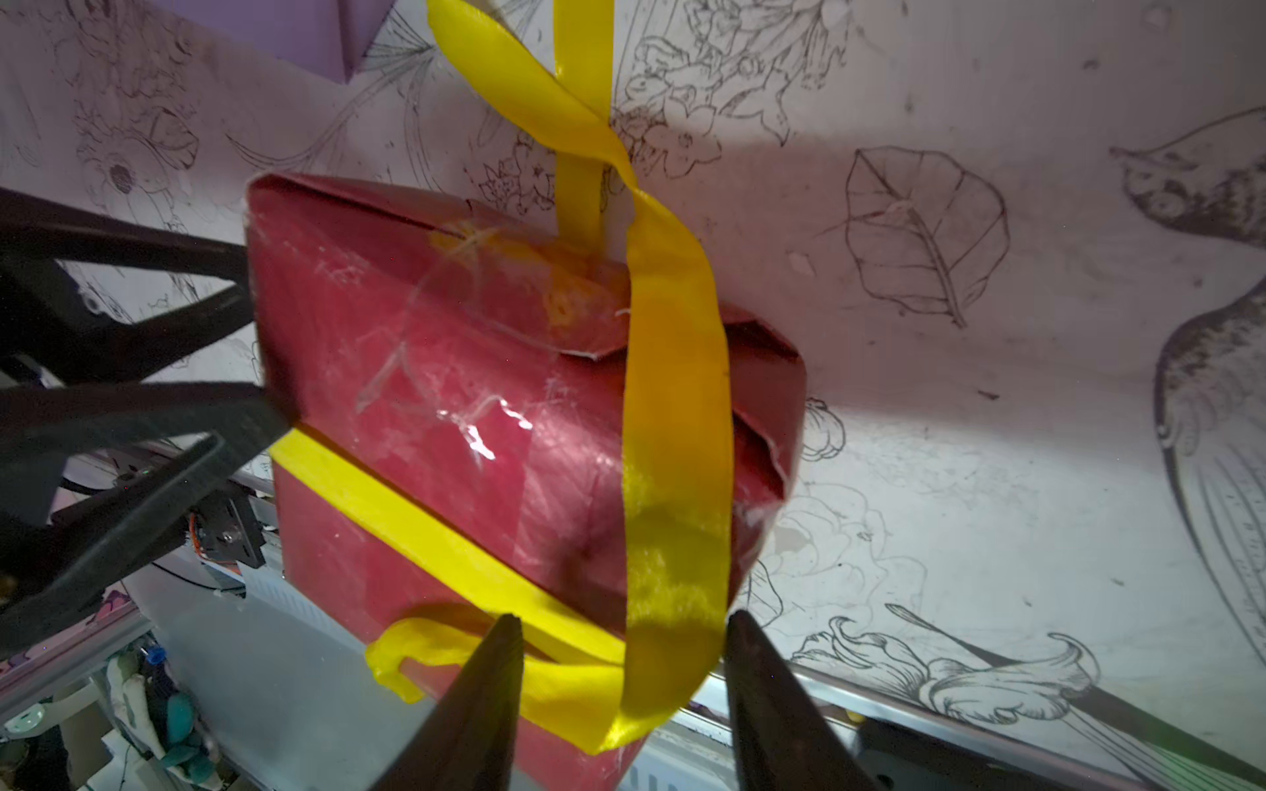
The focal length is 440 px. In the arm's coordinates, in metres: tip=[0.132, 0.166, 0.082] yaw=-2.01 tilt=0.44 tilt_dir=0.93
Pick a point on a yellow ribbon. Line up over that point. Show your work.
Yellow ribbon: at (600, 693)
Spot straight below the gripper: (624, 640)
Gap right in the picture ≈ -0.005 m
Gap up in the picture ≈ -0.016 m
Picture right, in the arm's axes = (cos(yaw), sin(yaw)) = (cos(-2.01), sin(-2.01)) = (-0.425, -0.905)
Picture up, in the arm's axes = (-sin(yaw), cos(yaw)) = (0.905, -0.425)
Move = gap right × picture right + gap up × picture up = -0.005 × (-0.425, -0.905) + (-0.016) × (0.905, -0.425) = (-0.012, 0.011) m
Goal = tip + move = (0.132, 0.166) + (-0.012, 0.011) = (0.120, 0.177) m
Length of the move = √((-0.012)² + 0.011²) = 0.016 m
Already lined up (within 0.02 m)? 0.016 < 0.02, so yes
